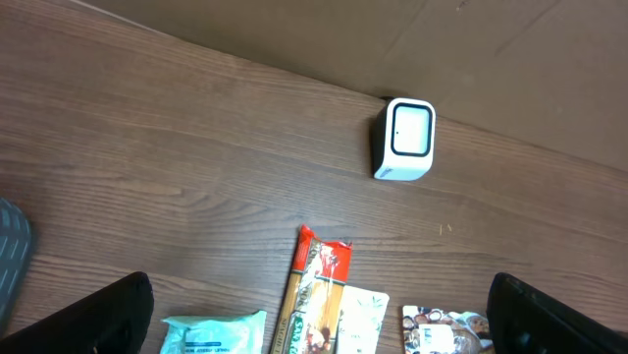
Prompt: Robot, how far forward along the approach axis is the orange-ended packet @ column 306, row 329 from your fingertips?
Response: around 226 millimeters

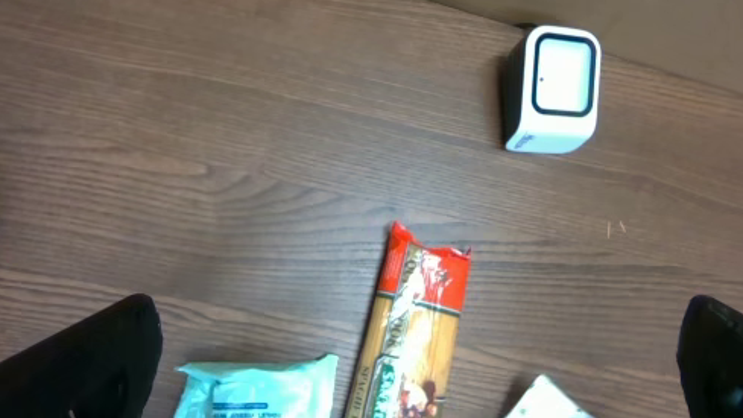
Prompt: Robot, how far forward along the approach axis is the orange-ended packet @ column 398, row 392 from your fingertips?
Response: around 220 millimeters

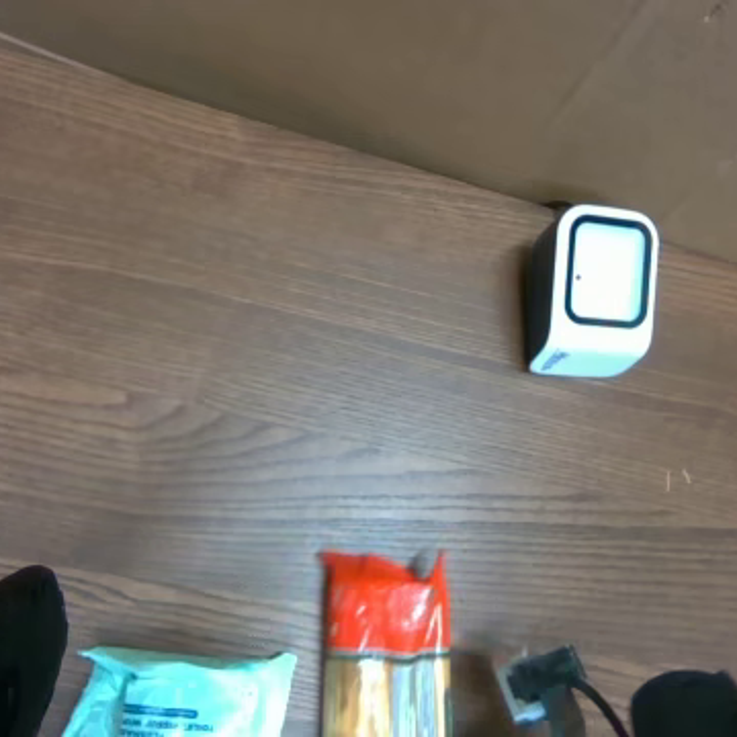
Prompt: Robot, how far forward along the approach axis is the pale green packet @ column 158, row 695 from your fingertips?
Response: around 204 millimeters

